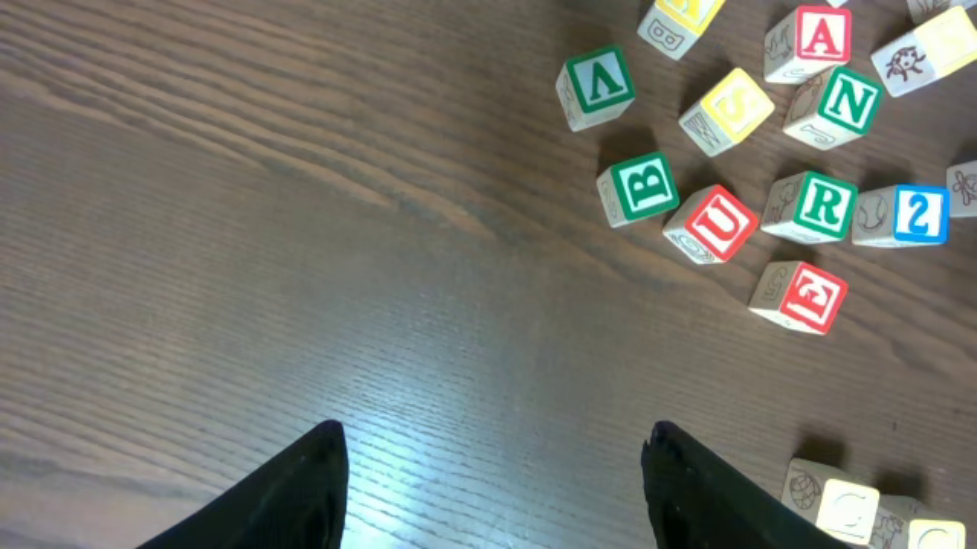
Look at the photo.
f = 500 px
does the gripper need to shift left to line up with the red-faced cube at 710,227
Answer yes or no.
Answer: no
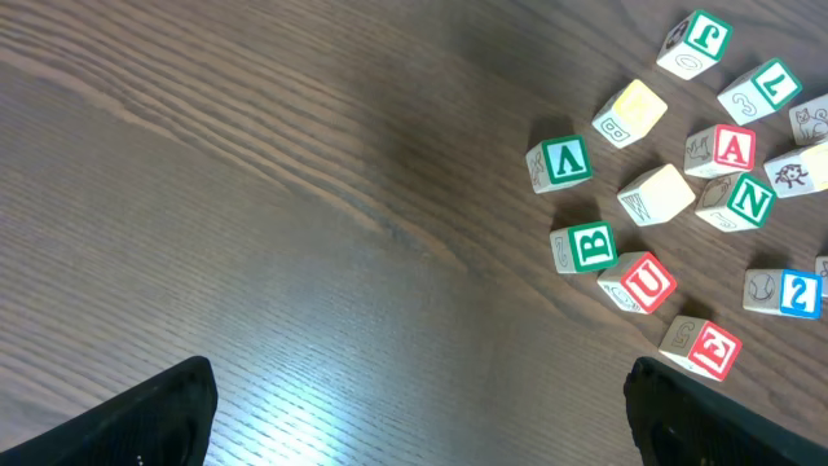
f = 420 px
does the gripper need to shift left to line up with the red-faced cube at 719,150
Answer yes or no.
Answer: no
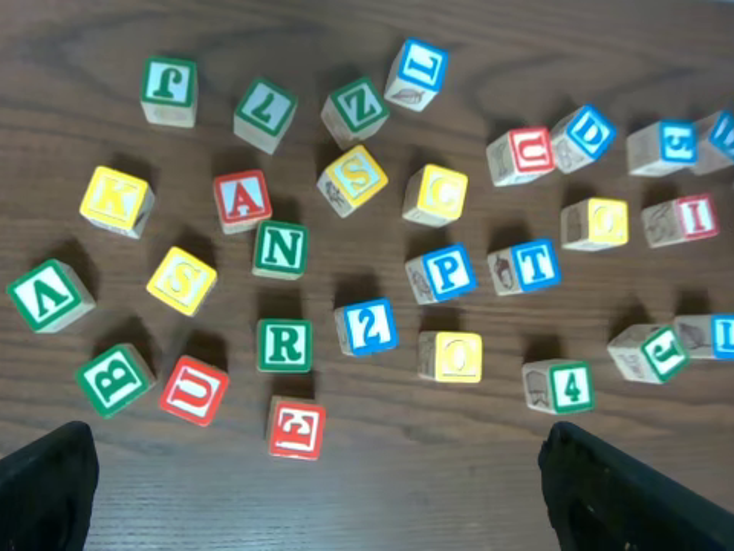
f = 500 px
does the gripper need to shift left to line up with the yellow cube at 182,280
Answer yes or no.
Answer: yes
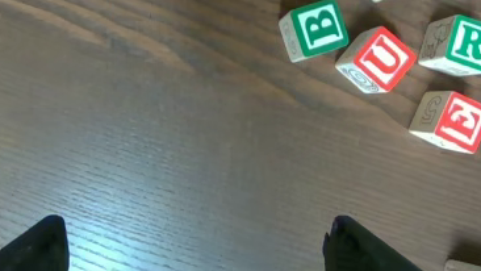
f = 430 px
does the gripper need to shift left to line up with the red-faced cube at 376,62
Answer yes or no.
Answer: no
